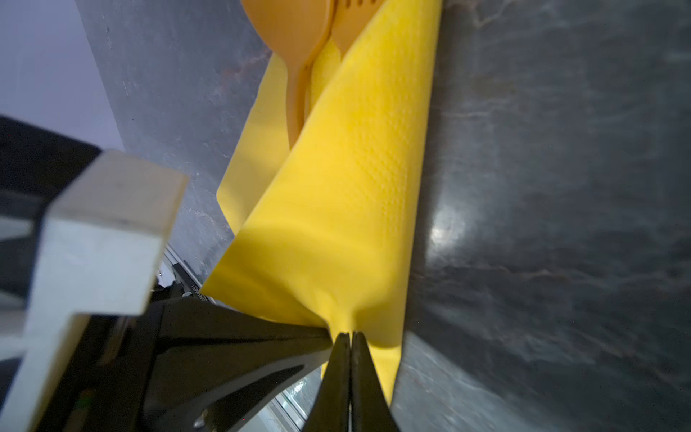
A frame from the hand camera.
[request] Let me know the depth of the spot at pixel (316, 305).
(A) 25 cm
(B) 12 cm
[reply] (B) 12 cm
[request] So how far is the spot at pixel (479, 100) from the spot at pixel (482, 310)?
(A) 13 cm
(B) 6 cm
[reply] (B) 6 cm
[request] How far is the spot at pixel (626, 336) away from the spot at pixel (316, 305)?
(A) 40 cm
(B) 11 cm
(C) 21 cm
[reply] (B) 11 cm
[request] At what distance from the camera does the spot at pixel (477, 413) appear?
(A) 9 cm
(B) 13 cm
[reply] (A) 9 cm
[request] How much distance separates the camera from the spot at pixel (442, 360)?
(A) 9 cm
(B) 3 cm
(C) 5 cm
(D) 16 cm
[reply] (A) 9 cm
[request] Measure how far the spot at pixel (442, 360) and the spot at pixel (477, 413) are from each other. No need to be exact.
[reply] 2 cm.
